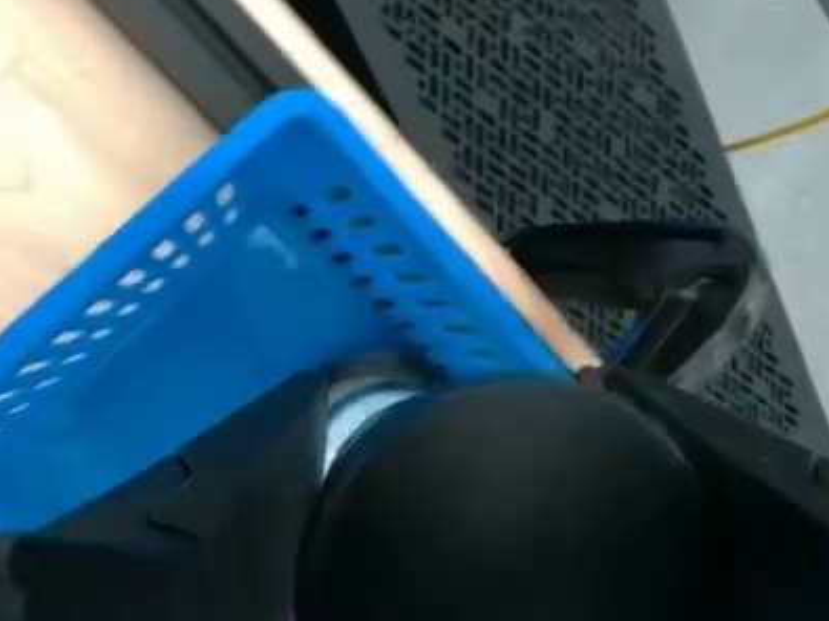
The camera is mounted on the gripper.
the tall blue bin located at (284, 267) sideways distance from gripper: 3.8 centimeters left
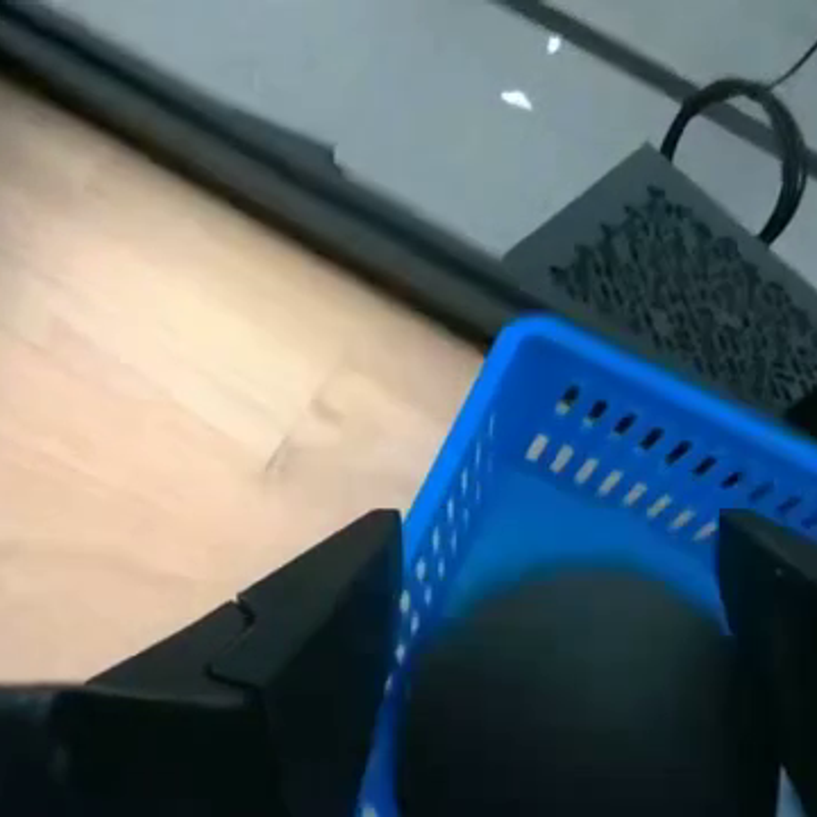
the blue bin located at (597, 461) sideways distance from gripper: 1.8 centimeters right
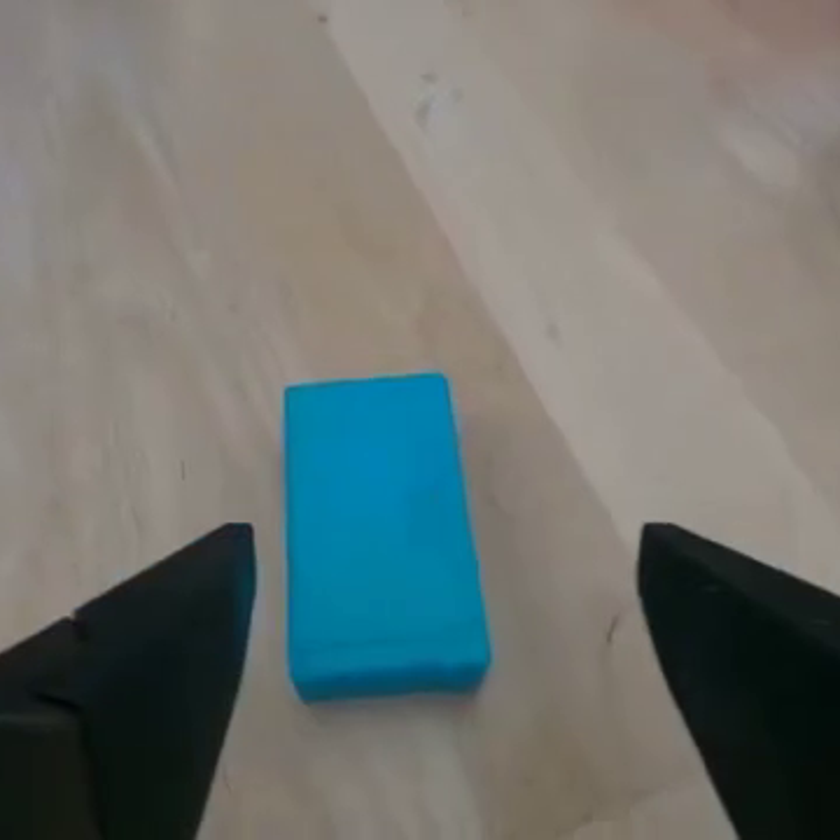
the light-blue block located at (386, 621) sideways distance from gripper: 0.8 centimeters left
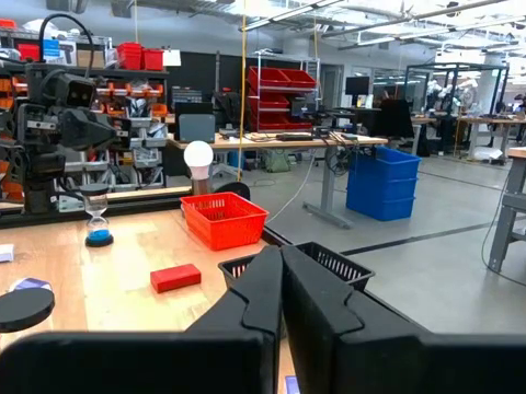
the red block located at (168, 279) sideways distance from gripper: 10.9 centimeters left
